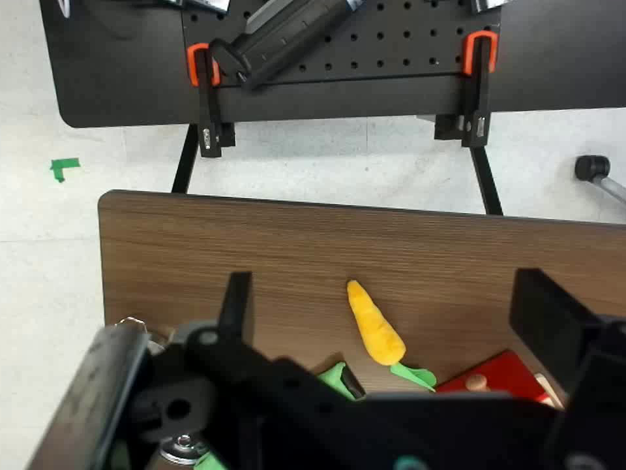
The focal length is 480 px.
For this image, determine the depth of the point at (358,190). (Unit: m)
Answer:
1.278 m
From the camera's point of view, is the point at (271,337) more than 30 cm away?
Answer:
yes
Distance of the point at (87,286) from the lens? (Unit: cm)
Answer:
142.7 cm
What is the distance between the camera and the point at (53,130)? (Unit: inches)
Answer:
50.6 in
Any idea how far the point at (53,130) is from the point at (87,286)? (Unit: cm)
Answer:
46.2 cm
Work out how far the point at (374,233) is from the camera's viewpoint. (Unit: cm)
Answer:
54.5 cm
